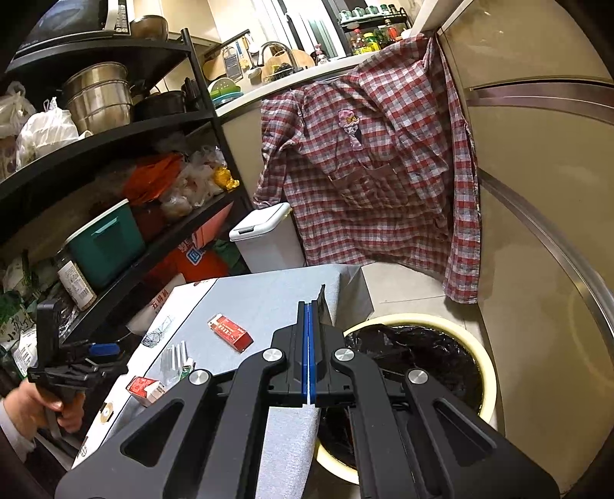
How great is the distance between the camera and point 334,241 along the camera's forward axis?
1.005 meters

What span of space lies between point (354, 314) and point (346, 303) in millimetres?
71

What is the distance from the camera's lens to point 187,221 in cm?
70.5

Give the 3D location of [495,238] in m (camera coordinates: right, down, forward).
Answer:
(0.381, -0.027, 0.365)

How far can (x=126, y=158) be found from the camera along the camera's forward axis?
1.923 ft

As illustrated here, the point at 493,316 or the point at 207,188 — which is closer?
the point at 493,316

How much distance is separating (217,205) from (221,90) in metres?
0.826

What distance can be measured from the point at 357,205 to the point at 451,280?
1.491 feet

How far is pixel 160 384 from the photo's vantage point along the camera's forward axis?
25.6 centimetres

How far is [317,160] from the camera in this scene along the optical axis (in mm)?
822

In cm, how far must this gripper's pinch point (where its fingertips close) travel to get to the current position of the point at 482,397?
27.7

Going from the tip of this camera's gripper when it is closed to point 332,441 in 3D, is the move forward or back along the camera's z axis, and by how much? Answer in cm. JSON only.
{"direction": "forward", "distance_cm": 10.9}

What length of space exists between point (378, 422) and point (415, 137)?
0.585 metres

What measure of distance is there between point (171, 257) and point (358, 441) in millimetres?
803

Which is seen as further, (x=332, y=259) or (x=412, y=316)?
(x=332, y=259)

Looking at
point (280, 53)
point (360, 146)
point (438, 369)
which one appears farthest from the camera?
point (280, 53)

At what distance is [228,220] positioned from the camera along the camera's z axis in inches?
39.94

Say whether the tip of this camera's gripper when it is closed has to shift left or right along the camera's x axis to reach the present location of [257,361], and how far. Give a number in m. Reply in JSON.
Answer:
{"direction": "left", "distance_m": 0.018}

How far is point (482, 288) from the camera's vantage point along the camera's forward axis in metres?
0.463

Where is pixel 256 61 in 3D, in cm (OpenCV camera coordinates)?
(-32.2, -122.7, 112.6)

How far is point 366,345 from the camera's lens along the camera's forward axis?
1.008 ft

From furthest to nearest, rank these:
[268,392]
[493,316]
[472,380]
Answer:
[493,316]
[472,380]
[268,392]

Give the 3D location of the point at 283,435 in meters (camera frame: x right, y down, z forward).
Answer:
(-0.028, 0.222, 0.221)

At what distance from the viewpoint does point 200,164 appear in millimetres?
918

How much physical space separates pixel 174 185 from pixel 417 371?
893 mm

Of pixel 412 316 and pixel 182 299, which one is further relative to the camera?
pixel 182 299

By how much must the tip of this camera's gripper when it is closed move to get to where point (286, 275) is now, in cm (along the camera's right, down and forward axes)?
(-4.9, 1.8, 40.7)
